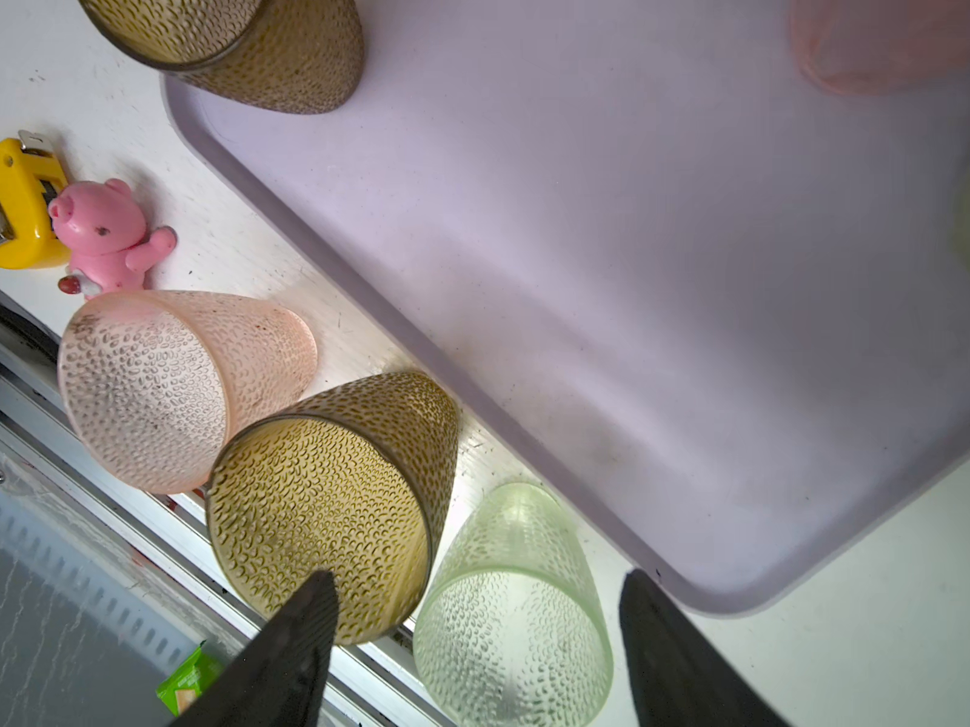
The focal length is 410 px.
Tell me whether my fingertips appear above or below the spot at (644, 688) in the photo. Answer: Above
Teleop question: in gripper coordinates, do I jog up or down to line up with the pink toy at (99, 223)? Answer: Up
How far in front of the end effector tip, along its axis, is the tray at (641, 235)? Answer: 12.1 centimetres
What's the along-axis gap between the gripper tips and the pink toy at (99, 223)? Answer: 14.1 centimetres
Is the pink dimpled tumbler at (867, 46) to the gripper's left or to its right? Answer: Right
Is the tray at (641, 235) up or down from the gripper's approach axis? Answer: Up
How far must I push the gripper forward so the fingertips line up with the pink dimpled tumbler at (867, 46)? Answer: 12.4 centimetres
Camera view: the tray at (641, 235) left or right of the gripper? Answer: Right
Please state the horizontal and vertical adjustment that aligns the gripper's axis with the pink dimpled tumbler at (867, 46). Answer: Right 14.9 centimetres, up 11.6 centimetres
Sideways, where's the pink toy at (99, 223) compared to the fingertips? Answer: Left 17.8 centimetres
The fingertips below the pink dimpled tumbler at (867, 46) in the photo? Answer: Yes
